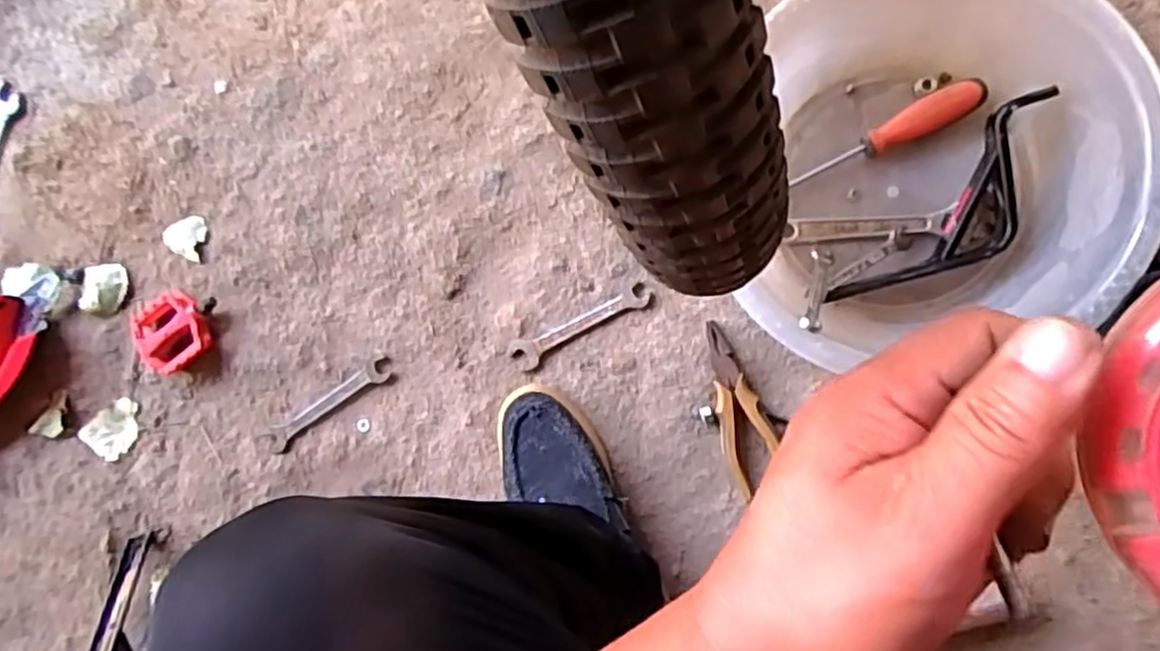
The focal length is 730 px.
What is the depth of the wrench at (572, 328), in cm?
73.0
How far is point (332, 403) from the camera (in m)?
0.76
